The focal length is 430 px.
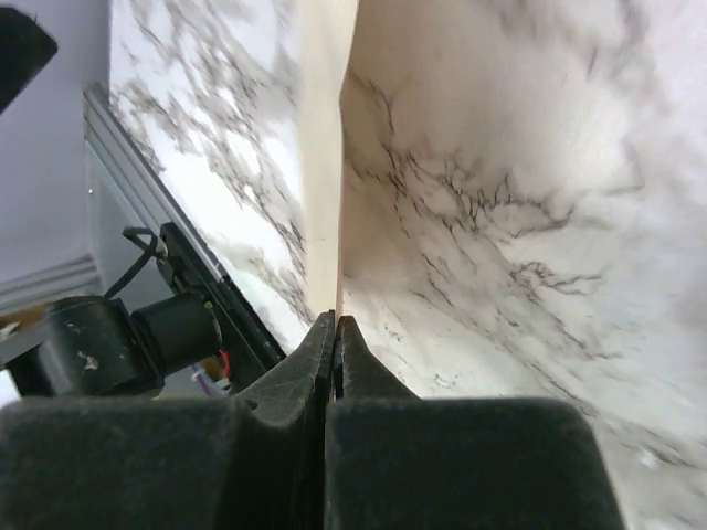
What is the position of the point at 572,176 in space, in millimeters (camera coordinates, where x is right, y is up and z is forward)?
(79, 34, 158)

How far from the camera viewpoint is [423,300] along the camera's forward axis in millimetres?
227

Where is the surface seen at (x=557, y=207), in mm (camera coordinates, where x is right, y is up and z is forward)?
(77, 23, 165)

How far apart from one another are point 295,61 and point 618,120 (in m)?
0.167

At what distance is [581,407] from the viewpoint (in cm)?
18.3

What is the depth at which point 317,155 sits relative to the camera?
24.8 cm

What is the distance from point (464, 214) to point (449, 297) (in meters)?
0.044

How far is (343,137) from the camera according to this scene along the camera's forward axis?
0.230 meters

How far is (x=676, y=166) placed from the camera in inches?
5.36

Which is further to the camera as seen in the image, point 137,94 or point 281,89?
point 137,94

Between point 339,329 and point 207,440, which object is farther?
point 339,329

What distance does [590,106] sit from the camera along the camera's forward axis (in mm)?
148

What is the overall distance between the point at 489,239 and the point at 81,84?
481mm

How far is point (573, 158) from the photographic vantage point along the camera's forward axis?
0.156m

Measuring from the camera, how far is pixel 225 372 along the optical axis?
410 mm

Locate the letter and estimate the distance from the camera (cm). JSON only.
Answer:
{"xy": [323, 166], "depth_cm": 24.8}

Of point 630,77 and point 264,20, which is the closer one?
point 630,77

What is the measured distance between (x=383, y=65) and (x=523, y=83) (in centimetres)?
6.8
